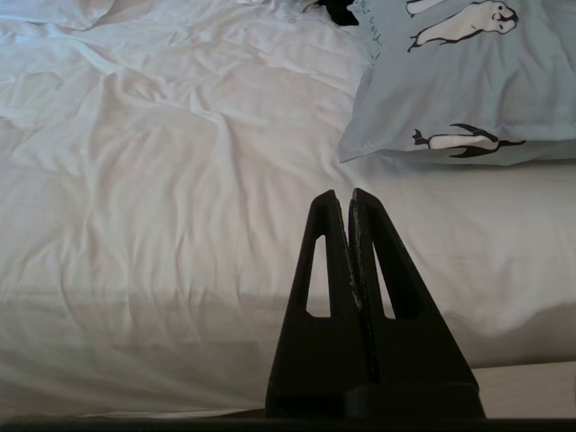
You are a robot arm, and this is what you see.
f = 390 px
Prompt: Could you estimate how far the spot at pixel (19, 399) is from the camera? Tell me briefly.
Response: Approximately 454 mm.

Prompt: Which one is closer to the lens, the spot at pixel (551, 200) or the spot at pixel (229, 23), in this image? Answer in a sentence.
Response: The spot at pixel (551, 200) is in front.

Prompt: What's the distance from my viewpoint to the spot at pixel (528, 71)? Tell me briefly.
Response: Depth: 357 mm.

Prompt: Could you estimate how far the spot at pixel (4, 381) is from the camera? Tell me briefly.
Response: 431 mm from the camera.

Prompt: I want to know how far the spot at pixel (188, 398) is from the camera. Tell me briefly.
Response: Looks like 467 mm.

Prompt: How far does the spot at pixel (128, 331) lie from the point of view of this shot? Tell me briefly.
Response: 392 mm or so.

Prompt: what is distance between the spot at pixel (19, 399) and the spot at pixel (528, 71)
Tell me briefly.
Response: About 643 mm.

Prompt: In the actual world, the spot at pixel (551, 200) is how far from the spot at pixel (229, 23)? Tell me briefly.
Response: Straight line: 747 mm.

